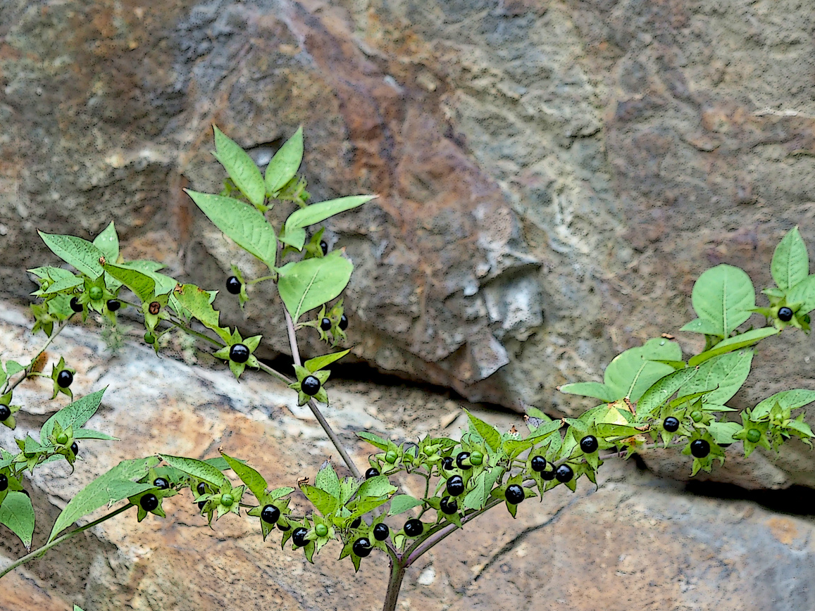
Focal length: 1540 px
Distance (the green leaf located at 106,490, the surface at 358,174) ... 0.5 meters.
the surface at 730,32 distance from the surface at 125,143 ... 0.6 meters.
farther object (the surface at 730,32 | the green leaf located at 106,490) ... The surface at 730,32.
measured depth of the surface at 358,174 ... 1.4 meters.
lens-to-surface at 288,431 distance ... 1.4 meters.
